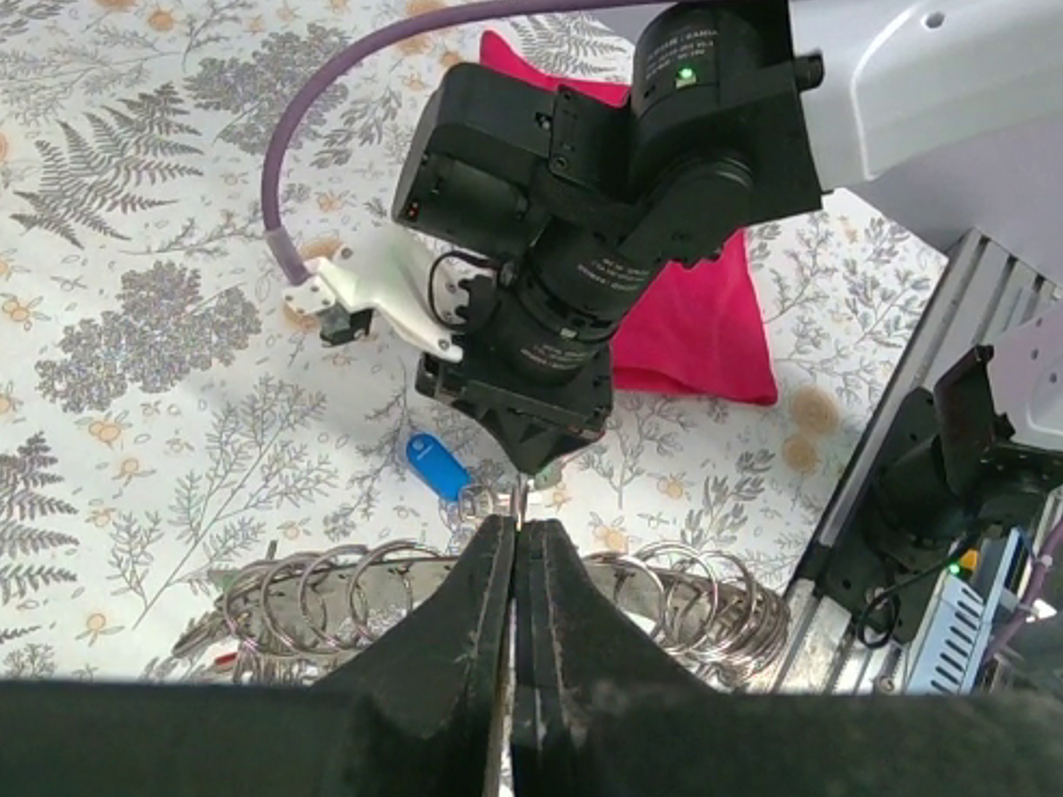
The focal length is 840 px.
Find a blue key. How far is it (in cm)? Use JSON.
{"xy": [433, 463], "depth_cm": 50.6}
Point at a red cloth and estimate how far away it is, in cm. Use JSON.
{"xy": [692, 338], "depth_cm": 58.1}
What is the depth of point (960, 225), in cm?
76.5
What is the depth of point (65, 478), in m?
0.45
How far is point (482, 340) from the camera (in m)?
0.40
